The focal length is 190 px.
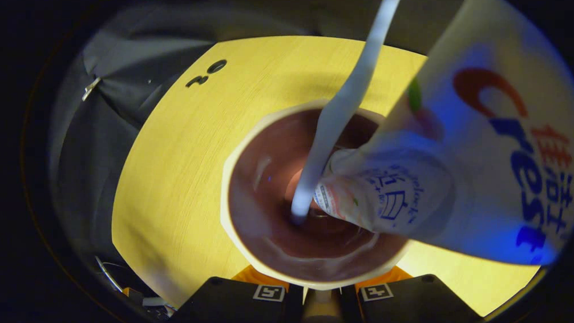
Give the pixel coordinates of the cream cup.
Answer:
(265,205)

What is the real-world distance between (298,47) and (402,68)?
0.714ft

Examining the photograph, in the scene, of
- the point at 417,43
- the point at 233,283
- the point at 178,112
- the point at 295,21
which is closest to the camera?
the point at 233,283

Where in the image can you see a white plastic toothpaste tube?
(466, 163)

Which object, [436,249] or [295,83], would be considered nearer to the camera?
[436,249]

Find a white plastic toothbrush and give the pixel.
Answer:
[352, 89]

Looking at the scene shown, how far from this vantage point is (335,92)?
9.91 inches

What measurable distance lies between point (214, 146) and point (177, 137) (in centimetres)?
11.0

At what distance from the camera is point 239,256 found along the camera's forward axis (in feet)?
0.67

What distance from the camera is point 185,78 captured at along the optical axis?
39.7 centimetres

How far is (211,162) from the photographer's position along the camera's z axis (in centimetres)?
26.3

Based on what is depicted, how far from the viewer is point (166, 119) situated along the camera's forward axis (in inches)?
13.63

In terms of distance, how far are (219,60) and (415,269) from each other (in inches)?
23.20

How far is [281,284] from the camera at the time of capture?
73 millimetres

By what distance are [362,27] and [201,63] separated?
0.42 meters

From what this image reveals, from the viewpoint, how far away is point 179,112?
1.109 ft

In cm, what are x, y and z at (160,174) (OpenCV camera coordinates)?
(-24.6, 3.0, 28.9)

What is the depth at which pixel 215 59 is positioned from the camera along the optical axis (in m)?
0.39

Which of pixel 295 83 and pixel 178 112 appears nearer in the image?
pixel 295 83

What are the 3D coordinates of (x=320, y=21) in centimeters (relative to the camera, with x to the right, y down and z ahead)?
(4.9, -31.1, 25.3)
